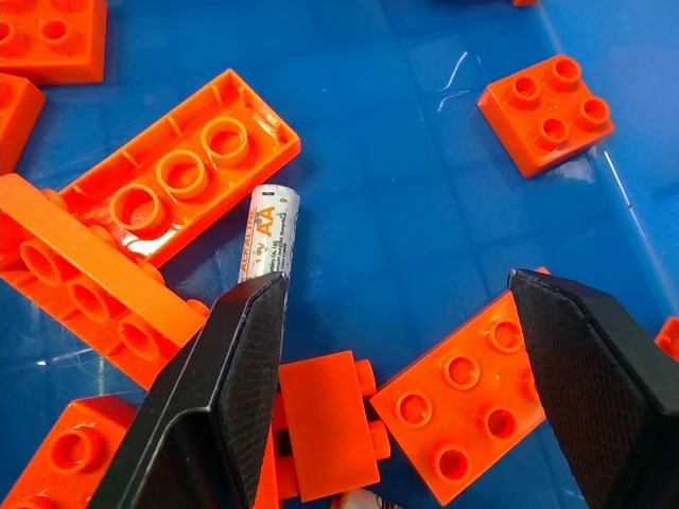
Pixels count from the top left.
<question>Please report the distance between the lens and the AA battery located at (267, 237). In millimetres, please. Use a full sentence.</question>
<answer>The estimated depth of the AA battery located at (267, 237) from the camera is 116 millimetres.</answer>
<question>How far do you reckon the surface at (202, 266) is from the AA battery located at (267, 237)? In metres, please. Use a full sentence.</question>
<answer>Going straight from the surface at (202, 266) to the AA battery located at (267, 237) covers 0.024 metres.</answer>
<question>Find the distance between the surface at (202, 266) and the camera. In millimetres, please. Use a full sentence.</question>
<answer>The distance from the camera to the surface at (202, 266) is 125 millimetres.</answer>
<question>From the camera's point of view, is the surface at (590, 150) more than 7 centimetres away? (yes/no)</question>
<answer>Yes.</answer>
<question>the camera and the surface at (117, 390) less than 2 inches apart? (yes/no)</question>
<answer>No.</answer>
